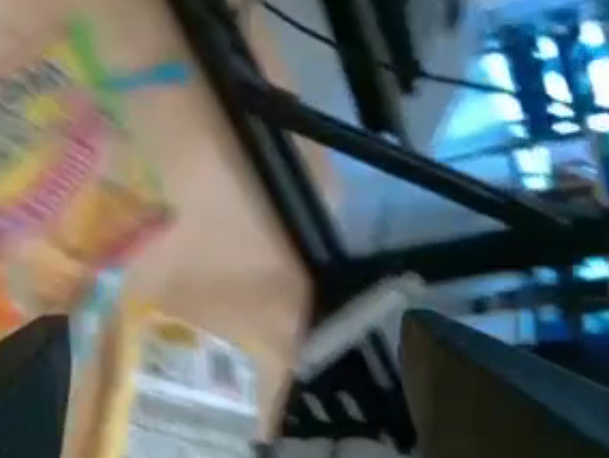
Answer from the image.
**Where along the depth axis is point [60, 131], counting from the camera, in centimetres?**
Its depth is about 32.2 cm.

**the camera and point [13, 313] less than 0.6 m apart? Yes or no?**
Yes.

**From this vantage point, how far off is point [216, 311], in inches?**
It's 21.5 in away.

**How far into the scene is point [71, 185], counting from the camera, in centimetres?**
That's 32.8 cm.

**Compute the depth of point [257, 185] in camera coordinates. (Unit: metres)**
Roughly 0.656 m.

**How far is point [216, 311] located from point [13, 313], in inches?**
Estimated: 9.9 in.

